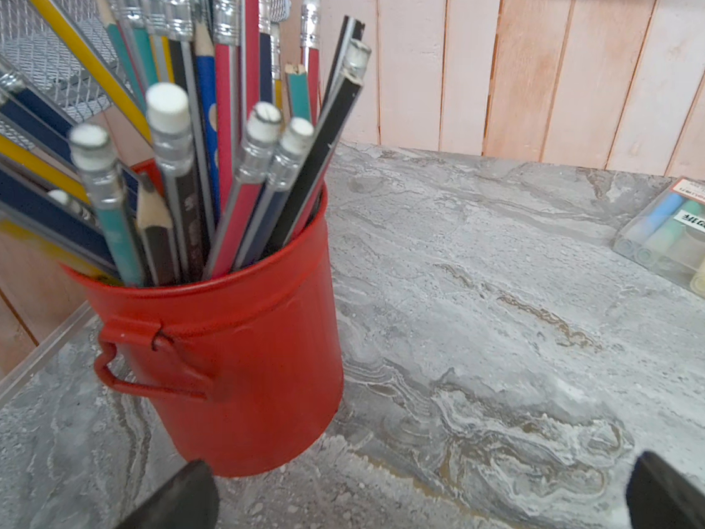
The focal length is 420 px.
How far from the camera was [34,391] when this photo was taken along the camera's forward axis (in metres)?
0.267

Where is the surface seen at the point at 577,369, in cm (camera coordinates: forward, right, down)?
(23.6, 13.6, 5.9)

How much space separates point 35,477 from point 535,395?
0.818 feet

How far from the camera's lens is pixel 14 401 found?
263 millimetres

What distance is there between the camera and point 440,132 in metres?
0.459

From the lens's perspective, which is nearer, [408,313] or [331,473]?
[331,473]

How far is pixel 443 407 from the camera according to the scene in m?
0.229

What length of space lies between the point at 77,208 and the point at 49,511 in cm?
15.3

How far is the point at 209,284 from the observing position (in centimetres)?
14.2

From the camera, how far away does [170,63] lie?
0.139 meters

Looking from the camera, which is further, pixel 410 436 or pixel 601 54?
pixel 601 54

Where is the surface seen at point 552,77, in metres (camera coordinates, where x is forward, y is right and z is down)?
(0.392, 0.205, -0.178)

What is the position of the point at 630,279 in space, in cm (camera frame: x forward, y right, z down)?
(28.4, 20.8, 1.1)

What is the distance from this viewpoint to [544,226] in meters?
0.338

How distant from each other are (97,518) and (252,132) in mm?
193

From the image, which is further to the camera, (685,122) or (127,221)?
(685,122)

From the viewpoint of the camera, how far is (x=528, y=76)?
15.68 inches

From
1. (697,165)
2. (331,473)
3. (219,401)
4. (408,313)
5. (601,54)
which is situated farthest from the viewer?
(697,165)

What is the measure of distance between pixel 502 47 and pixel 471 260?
0.223 meters

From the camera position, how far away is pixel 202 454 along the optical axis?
21.0 centimetres

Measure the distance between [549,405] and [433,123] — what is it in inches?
12.71

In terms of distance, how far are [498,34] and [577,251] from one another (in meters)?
0.219

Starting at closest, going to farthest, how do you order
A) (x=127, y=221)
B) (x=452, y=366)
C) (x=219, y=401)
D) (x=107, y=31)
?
(x=127, y=221), (x=107, y=31), (x=219, y=401), (x=452, y=366)
